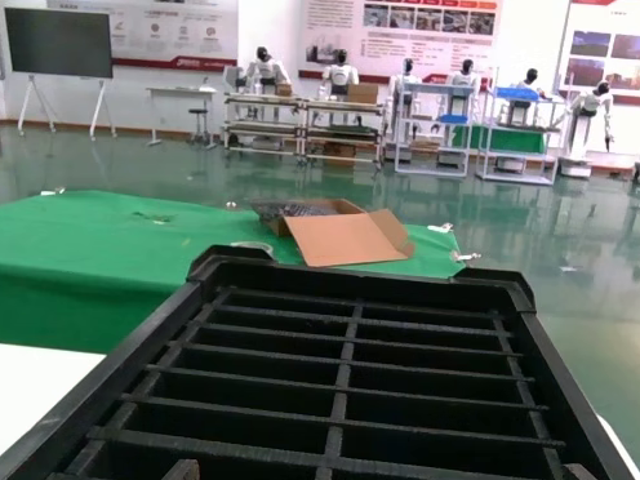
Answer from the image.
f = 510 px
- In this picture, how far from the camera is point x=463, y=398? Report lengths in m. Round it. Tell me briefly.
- 0.4 m.
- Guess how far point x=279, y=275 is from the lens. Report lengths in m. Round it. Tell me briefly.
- About 0.5 m from the camera.
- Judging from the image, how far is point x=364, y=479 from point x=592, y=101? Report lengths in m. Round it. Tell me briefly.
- Approximately 6.4 m.
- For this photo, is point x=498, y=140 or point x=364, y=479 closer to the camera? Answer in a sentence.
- It's point x=364, y=479.
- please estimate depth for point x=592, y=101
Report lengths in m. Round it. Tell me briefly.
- Depth: 5.6 m.
